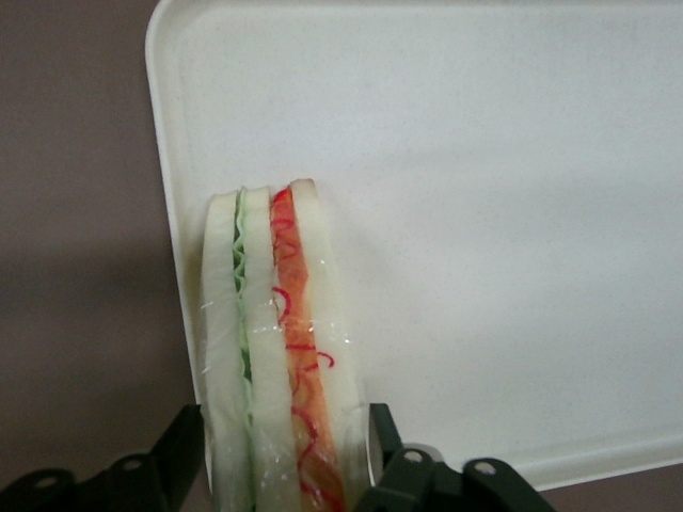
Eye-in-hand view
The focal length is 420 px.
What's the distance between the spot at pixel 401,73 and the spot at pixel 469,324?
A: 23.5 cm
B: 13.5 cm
B
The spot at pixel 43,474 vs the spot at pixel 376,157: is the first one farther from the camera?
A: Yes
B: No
B
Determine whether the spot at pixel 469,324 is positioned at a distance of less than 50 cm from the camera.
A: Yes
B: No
A
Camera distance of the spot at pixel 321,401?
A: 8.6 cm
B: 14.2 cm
B
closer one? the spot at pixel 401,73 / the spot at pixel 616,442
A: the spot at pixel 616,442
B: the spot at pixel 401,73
B
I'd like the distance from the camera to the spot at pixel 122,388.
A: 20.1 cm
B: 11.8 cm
A
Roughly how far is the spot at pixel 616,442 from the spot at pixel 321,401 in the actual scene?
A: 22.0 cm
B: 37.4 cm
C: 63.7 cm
A
